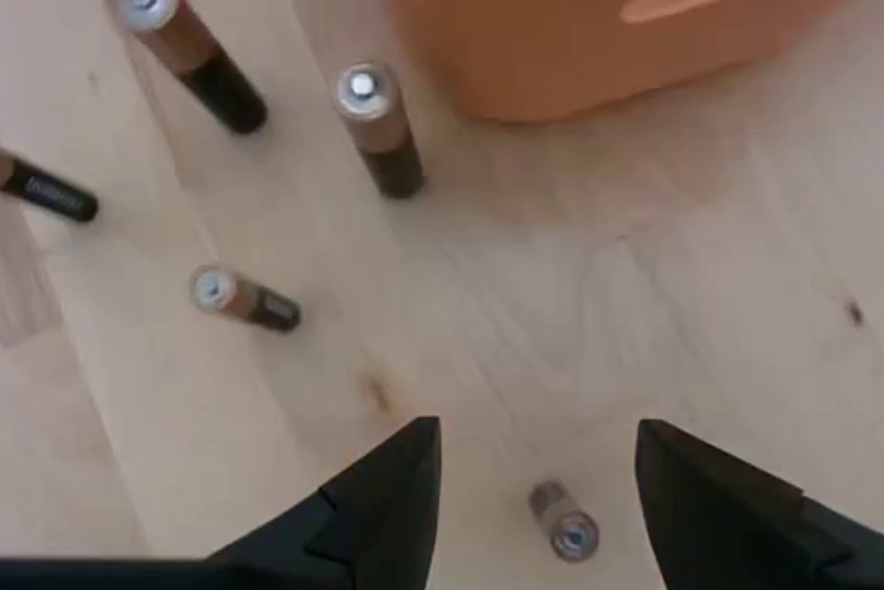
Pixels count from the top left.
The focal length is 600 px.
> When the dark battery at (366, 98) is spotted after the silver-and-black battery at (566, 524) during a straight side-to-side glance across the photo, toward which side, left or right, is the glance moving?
Left.
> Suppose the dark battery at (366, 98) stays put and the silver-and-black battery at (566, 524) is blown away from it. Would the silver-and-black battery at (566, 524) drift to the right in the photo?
Yes.
